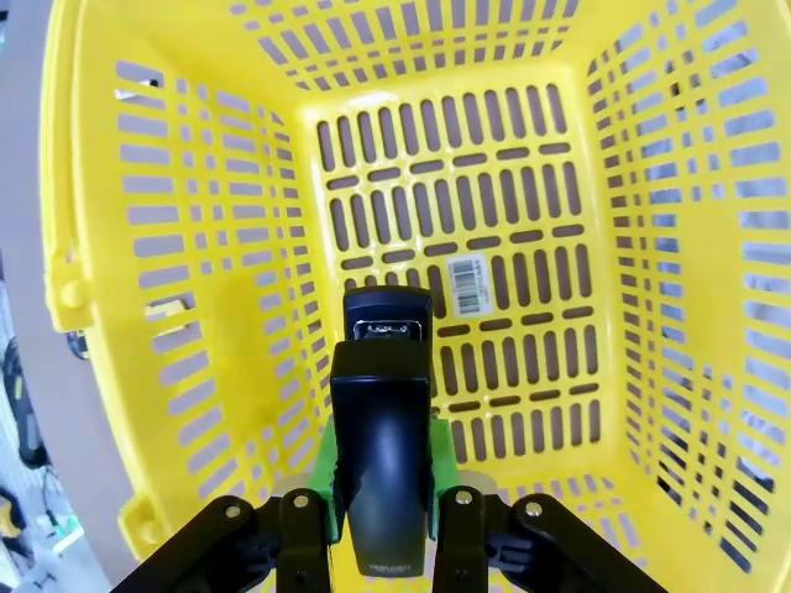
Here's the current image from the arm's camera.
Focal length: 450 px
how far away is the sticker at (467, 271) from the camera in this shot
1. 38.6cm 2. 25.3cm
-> 2
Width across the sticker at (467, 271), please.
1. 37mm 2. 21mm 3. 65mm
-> 2
